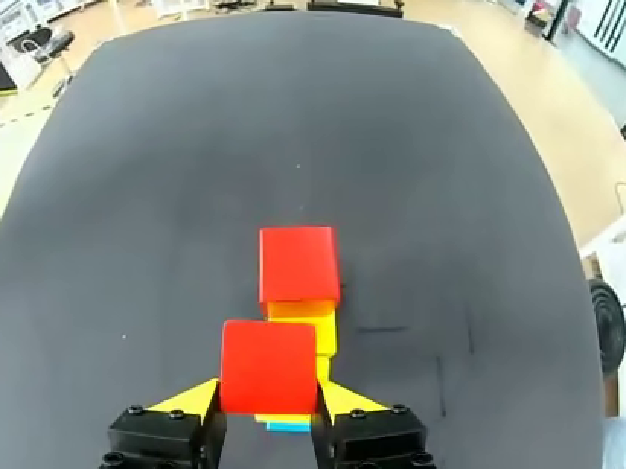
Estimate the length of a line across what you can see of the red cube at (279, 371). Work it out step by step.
Physical size ≈ 2.9 cm
Endpoints: (221, 368), (316, 374)
Size in the image = √((316 - 221)² + (374 - 368)²) = 95 px
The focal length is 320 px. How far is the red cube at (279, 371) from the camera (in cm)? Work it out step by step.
Depth = focal length × physical size / size in the image = 320 × 2.9 / 95 = 9.8 cm
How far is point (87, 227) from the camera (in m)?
0.271
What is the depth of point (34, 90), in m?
1.755
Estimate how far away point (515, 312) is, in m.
0.222
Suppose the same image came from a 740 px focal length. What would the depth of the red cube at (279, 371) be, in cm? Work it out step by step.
Depth = focal length × physical size / size in the image = 740 × 2.9 / 95 = 22.6 cm
